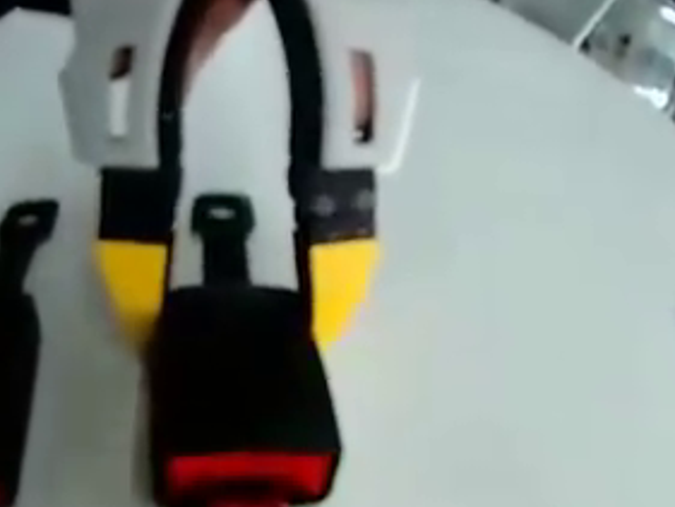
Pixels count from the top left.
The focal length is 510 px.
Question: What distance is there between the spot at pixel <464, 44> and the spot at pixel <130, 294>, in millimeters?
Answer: 702

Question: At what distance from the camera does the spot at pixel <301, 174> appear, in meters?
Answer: 0.147

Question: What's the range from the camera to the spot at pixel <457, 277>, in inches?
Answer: 9.8

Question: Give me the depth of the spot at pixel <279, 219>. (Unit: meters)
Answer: 0.249

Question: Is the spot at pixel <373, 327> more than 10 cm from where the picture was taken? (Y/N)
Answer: Y

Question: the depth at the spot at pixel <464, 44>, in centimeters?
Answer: 70.7

